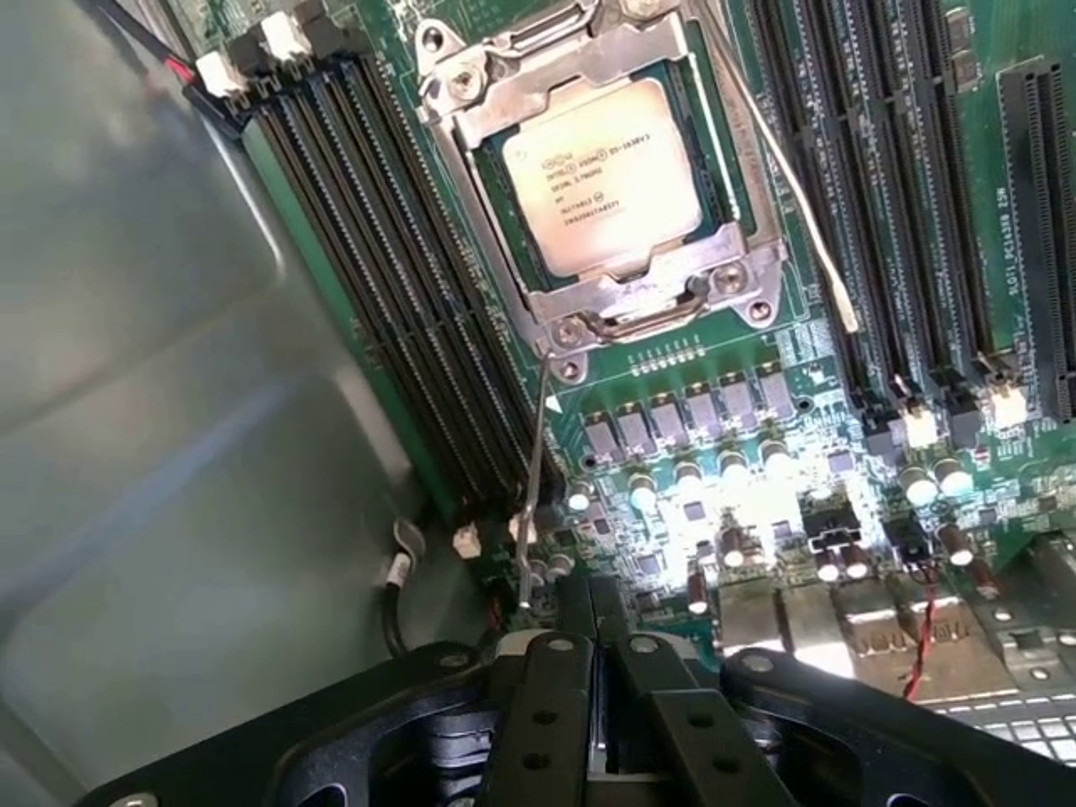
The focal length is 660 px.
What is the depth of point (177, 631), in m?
0.131
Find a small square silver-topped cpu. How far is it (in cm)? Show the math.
Position in the image: (599, 167)
Opposite edges: (570, 87), (636, 269)
Apparent size = √((636 - 570)² + (269 - 87)²) = 194 px
Real size ≈ 4.7 cm
Distance = focal length · real size / apparent size = 660 · 4.7 / 194 = 16.0 cm
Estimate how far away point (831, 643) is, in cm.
19.6
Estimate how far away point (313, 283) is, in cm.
19.8
